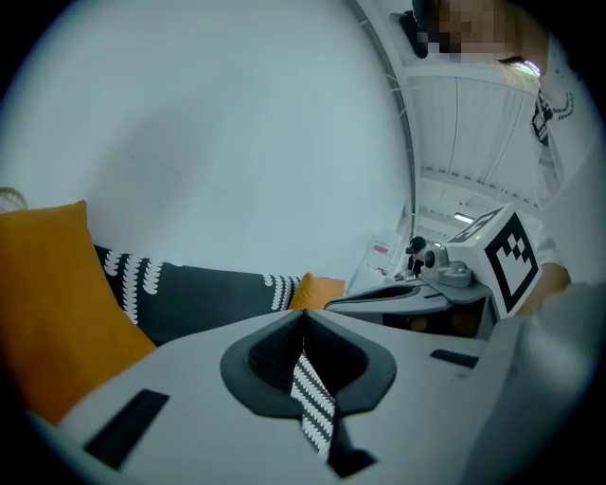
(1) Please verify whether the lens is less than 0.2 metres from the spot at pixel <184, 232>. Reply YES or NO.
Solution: NO
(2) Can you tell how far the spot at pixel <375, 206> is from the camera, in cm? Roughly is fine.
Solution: 158
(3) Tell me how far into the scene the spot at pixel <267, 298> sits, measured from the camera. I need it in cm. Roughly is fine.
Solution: 73
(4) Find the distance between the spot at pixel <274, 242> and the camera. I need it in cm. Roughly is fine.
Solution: 76
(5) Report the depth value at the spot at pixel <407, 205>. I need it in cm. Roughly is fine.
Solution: 328
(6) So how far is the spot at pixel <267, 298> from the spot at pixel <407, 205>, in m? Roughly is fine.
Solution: 4.17
